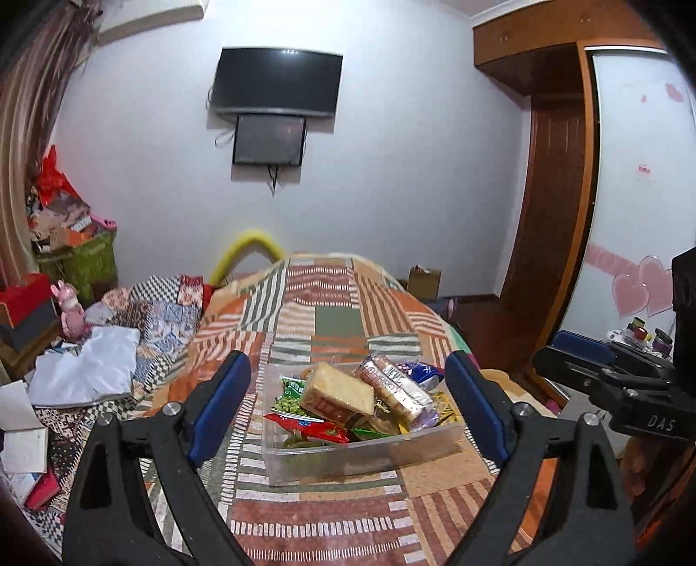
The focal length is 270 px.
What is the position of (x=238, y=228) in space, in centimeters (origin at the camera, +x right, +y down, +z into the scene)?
(-66.5, -31.5, 149.1)

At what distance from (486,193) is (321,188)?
1.348 meters

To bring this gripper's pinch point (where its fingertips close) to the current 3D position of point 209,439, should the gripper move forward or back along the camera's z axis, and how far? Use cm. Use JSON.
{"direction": "back", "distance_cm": 6.3}

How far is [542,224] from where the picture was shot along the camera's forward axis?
1.738m

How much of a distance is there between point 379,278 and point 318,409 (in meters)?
0.651

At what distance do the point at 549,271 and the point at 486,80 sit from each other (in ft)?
5.370

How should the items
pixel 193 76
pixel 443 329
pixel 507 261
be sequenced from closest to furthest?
1. pixel 443 329
2. pixel 193 76
3. pixel 507 261

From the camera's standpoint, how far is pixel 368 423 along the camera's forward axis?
0.271 metres

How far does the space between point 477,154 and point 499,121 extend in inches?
17.23

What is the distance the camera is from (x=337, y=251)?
173.3 cm

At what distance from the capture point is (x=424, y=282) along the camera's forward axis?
1632mm

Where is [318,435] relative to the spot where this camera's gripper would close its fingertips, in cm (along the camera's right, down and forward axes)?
(-3.1, 12.4, 11.1)

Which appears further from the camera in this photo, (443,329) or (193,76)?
(193,76)

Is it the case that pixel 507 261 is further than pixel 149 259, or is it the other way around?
pixel 507 261

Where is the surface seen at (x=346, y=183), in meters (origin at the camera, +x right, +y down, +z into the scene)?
(-0.012, -0.603, 1.576)

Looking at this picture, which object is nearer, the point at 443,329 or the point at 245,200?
the point at 443,329

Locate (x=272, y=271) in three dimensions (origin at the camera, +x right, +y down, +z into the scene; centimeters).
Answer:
(-23.3, -3.0, 79.7)

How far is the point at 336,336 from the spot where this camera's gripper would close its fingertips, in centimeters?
44.5

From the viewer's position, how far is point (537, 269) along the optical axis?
181.6cm

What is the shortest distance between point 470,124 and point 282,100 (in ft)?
4.474

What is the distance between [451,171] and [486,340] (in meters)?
1.260

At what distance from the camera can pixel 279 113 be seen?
1.239 meters

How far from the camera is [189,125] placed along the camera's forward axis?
1.151 meters

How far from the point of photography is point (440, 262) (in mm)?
2013

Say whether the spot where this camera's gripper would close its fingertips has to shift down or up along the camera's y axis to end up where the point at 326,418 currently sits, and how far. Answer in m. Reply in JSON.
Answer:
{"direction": "down", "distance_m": 0.114}

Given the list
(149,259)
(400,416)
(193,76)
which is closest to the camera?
(400,416)

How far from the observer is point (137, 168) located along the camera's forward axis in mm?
1132
